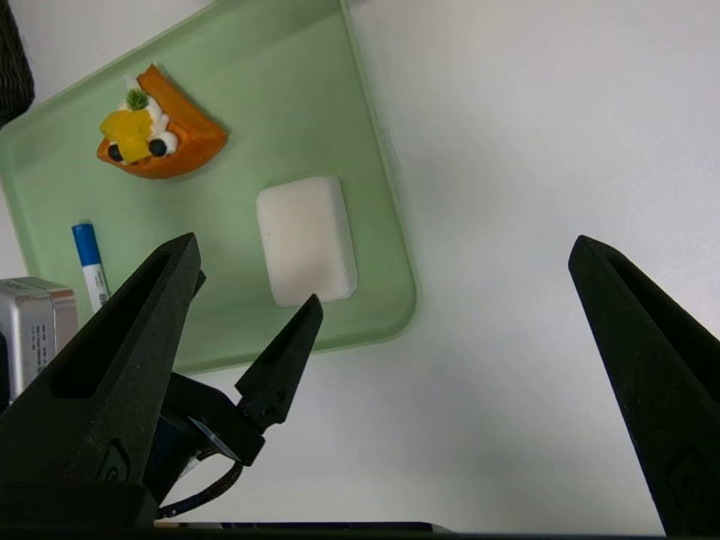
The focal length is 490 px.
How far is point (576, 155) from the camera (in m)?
0.288
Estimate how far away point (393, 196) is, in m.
0.331
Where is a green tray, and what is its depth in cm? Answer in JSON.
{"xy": [258, 57], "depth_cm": 35.9}
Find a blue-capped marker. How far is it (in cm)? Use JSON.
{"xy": [85, 241], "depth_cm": 43.8}
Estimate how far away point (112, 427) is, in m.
0.074
